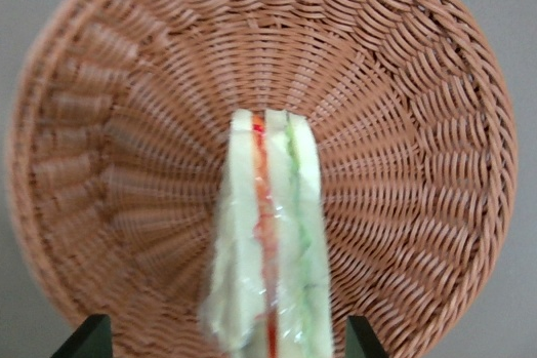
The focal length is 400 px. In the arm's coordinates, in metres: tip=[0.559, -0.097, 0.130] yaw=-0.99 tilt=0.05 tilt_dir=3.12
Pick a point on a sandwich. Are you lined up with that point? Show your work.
Sandwich: pixel (270, 271)
Where the gripper would land: (234, 305)
Gap right in the image ≈ 0.017 m
Gap up in the image ≈ 0.014 m
Image right, in the arm's axes = (cos(yaw), sin(yaw)) = (cos(-0.99), sin(-0.99)) = (0.549, -0.836)
Image up, in the arm's axes = (-sin(yaw), cos(yaw)) = (0.836, 0.549)
Move = gap right * image right + gap up * image up = 0.017 * (0.549, -0.836) + 0.014 * (0.836, 0.549) = (0.021, -0.007) m
Target = tip + move = (0.559, -0.097) + (0.021, -0.007) = (0.580, -0.104) m
Distance to move = sqrt(0.021^2 + (-0.007)^2) = 0.022 m
Lined up (within 0.02 m)? 0.022 >= 0.02, so no
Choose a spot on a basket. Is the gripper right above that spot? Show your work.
Basket: pixel (402, 96)
Where the gripper would land: (234, 305)
Gap right in the image ≈ 0.102 m
Gap up in the image ≈ 0.092 m
Image right, in the arm's axes = (cos(yaw), sin(yaw)) = (cos(-0.99), sin(-0.99)) = (0.549, -0.836)
Image up, in the arm's axes = (-sin(yaw), cos(yaw)) = (0.836, 0.549)
Move = gap right * image right + gap up * image up = 0.102 * (0.549, -0.836) + 0.092 * (0.836, 0.549) = (0.133, -0.035) m
Target = tip + move = (0.559, -0.097) + (0.133, -0.035) = (0.692, -0.132) m
Distance to move = sqrt(0.133^2 + (-0.035)^2) = 0.138 m
Lined up (within 0.02 m)? 0.138 >= 0.02, so no
